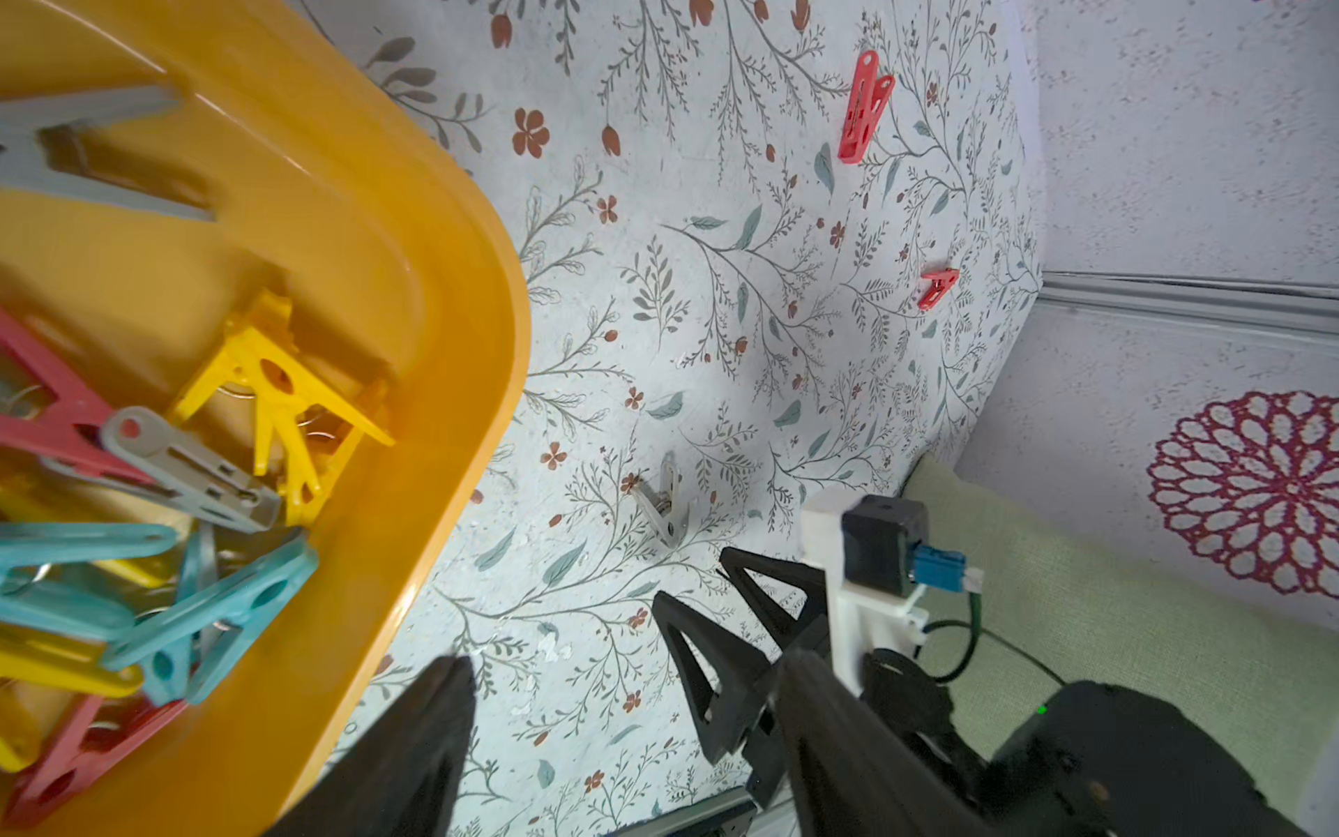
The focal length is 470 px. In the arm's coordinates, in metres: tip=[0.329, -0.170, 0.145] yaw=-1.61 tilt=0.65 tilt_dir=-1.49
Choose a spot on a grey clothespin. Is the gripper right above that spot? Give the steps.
Grey clothespin: pixel (662, 507)
Where the gripper would land: (435, 431)
Gap right in the image ≈ 0.129 m
Gap up in the image ≈ -0.087 m
Image right, in the arm's axes = (cos(yaw), sin(yaw)) = (cos(-1.61), sin(-1.61)) = (-0.039, -0.999)
Image up, in the arm's axes = (-sin(yaw), cos(yaw)) = (0.999, -0.039)
Move = gap right * image right + gap up * image up = 0.129 * (-0.039, -0.999) + (-0.087) * (0.999, -0.039) = (-0.092, -0.125) m
Target = tip + move = (0.329, -0.170) + (-0.092, -0.125) = (0.237, -0.295) m
Length of the move = sqrt((-0.092)^2 + (-0.125)^2) = 0.155 m
Lined up (within 0.02 m)? 0.155 >= 0.02, so no
